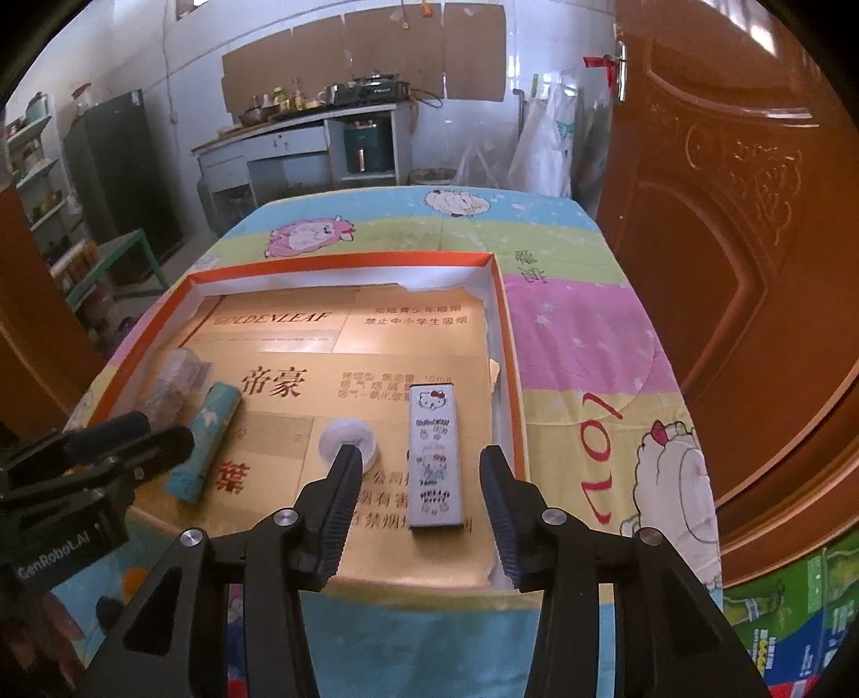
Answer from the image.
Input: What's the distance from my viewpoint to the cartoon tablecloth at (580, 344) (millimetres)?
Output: 224 millimeters
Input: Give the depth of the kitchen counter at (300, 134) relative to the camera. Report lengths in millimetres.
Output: 1217 millimeters
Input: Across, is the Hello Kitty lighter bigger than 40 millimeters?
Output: no
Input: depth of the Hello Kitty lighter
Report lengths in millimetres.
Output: 158 millimeters
